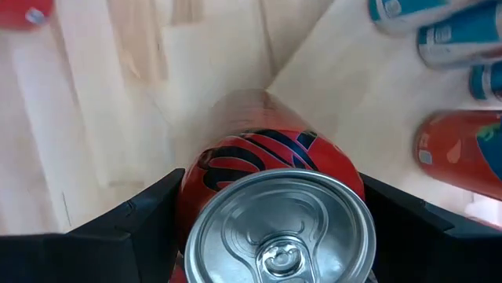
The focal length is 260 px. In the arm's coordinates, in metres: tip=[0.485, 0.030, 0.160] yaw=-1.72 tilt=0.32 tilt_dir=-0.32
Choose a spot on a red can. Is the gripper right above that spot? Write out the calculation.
Red can: at (265, 140)
Going straight down, the gripper lands at: (274, 182)
Error right in the image: about -0.007 m
Error up in the image: about 0.020 m
Image right, in the arm's axes = (cos(yaw), sin(yaw)) = (cos(-1.72), sin(-1.72)) = (-0.149, -0.989)
Image up, in the arm's axes = (-sin(yaw), cos(yaw)) = (0.989, -0.149)
Move = error right * image right + error up * image up = -0.007 * (-0.149, -0.989) + 0.020 * (0.989, -0.149) = (0.021, 0.004) m
Goal = tip + move = (0.485, 0.030) + (0.021, 0.004) = (0.506, 0.034) m
Distance to move = sqrt(0.021^2 + 0.004^2) = 0.021 m
Lined up (within 0.02 m)? 0.021 >= 0.02, so no
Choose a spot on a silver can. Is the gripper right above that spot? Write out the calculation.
Silver can: at (283, 230)
Going straight down, the gripper lands at: (274, 182)
Error right in the image: about -0.002 m
Error up in the image: about -0.005 m
Image right, in the arm's axes = (cos(yaw), sin(yaw)) = (cos(-1.72), sin(-1.72)) = (-0.149, -0.989)
Image up, in the arm's axes = (-sin(yaw), cos(yaw)) = (0.989, -0.149)
Move = error right * image right + error up * image up = -0.002 * (-0.149, -0.989) + (-0.005) * (0.989, -0.149) = (-0.005, 0.003) m
Goal = tip + move = (0.485, 0.030) + (-0.005, 0.003) = (0.480, 0.033) m
Distance to move = sqrt((-0.005)^2 + 0.003^2) = 0.006 m
Lined up (within 0.02 m)? 0.006 < 0.02, so yes
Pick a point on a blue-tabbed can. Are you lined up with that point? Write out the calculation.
Blue-tabbed can: at (400, 16)
Going straight down, the gripper lands at: (274, 182)
Error right in the image: about 0.104 m
Error up in the image: about 0.105 m
Image right, in the arm's axes = (cos(yaw), sin(yaw)) = (cos(-1.72), sin(-1.72)) = (-0.149, -0.989)
Image up, in the arm's axes = (-sin(yaw), cos(yaw)) = (0.989, -0.149)
Move = error right * image right + error up * image up = 0.104 * (-0.149, -0.989) + 0.105 * (0.989, -0.149) = (0.088, -0.119) m
Goal = tip + move = (0.485, 0.030) + (0.088, -0.119) = (0.573, -0.089) m
Distance to move = sqrt(0.088^2 + (-0.119)^2) = 0.148 m
Lined up (within 0.02 m)? 0.148 >= 0.02, so no
